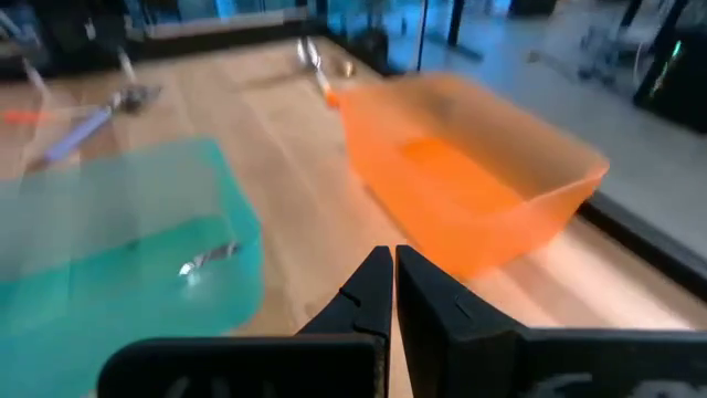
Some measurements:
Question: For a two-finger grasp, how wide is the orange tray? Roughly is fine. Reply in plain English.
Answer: Just about 20 cm.

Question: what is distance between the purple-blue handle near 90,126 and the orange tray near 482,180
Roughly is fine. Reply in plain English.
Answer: 41 cm or so.

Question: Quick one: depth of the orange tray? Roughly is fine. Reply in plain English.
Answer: About 33 cm.

